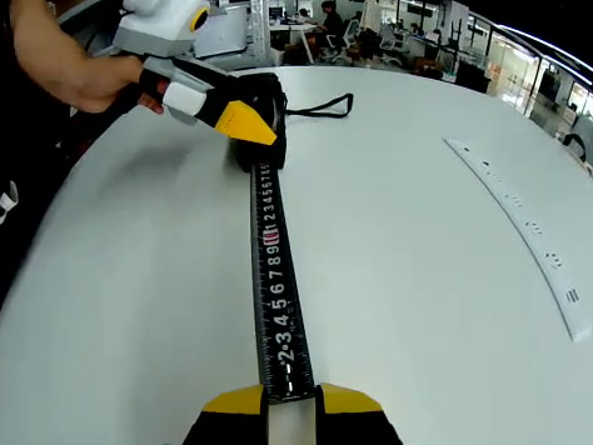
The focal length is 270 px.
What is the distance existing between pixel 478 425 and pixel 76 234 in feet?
1.192

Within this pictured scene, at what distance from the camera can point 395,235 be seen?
0.189 metres

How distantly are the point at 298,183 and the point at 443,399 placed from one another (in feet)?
0.655

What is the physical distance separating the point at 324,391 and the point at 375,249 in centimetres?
11.3

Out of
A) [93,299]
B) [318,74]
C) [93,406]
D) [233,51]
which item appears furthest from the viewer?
[233,51]

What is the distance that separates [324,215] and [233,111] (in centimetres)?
11.0

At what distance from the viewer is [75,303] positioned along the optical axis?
0.481 feet

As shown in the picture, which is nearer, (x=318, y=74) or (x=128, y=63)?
(x=128, y=63)

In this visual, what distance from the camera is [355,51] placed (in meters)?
3.937

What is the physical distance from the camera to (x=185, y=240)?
18.8 cm

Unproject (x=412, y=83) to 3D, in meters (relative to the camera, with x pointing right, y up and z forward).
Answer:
(0.284, 0.359, 0.551)

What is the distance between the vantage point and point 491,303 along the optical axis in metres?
0.144

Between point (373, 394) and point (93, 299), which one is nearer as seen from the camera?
point (373, 394)

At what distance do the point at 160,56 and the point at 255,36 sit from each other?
99.5cm

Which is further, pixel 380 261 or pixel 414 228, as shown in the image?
pixel 414 228

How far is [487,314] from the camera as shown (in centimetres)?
13.9

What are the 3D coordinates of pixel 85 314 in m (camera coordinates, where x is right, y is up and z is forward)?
(-0.157, -0.061, 0.141)

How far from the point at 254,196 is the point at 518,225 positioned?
10.23 inches

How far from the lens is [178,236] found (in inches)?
7.54

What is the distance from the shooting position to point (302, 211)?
0.207 metres

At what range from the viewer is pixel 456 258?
0.173m

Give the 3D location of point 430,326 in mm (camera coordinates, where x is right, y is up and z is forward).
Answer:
(83, -61, 137)

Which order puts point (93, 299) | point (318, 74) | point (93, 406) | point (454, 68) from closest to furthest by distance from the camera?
point (93, 406) < point (93, 299) < point (318, 74) < point (454, 68)
